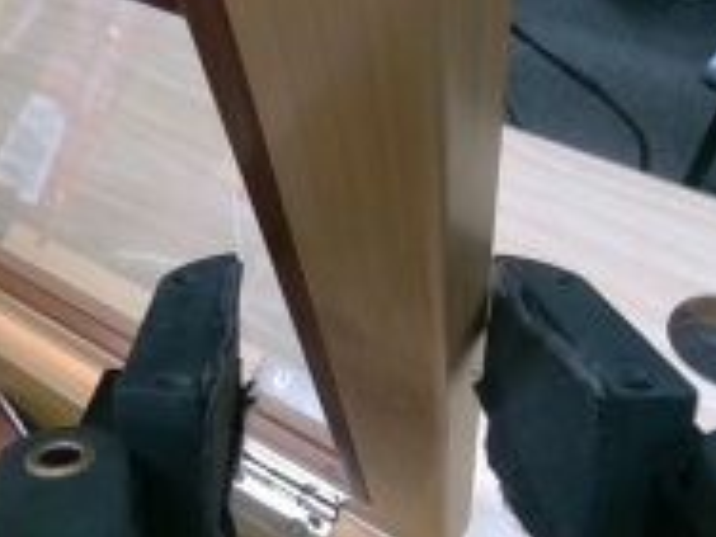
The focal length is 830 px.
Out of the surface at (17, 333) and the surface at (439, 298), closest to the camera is the surface at (439, 298).
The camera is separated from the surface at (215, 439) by 74 mm.
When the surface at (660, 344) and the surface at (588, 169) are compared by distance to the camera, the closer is the surface at (660, 344).
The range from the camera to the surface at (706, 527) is 66 mm.
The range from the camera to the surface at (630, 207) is 396 mm.
